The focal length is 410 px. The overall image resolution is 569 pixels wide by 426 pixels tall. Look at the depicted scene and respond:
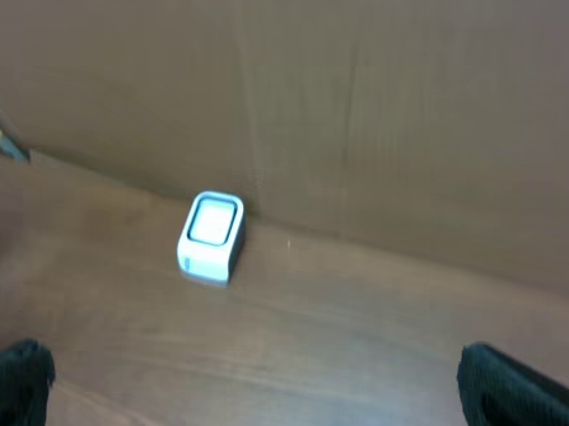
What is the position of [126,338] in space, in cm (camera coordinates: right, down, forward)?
(-24.6, 19.6, 63.0)

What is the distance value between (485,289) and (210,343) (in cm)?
43.5

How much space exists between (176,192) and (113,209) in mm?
129

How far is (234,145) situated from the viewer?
0.653 m

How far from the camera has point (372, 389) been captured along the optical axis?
56.8 cm

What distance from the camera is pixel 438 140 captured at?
1.690 ft

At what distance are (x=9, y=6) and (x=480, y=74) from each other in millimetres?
669

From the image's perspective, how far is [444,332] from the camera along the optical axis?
0.616 metres

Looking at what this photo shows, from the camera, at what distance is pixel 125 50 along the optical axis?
1.908 ft

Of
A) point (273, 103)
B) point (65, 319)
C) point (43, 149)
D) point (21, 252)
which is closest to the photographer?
point (273, 103)

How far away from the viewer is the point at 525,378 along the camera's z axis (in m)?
0.077

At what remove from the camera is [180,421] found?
551mm

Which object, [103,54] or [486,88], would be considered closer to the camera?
[486,88]

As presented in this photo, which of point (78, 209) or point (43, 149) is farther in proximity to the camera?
point (43, 149)

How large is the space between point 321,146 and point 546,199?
0.291 metres

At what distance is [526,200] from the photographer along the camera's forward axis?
0.540m

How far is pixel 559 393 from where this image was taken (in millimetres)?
71

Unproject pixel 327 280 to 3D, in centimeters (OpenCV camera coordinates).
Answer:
(7.0, 11.1, 68.3)

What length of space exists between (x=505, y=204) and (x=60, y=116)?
776 mm

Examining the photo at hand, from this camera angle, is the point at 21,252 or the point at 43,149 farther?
the point at 43,149

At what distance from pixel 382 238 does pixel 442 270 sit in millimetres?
108

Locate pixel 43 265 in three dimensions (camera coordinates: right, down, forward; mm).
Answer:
(-439, 95, 729)

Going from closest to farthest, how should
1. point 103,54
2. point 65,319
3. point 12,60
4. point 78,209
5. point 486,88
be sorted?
point 486,88 → point 103,54 → point 65,319 → point 12,60 → point 78,209
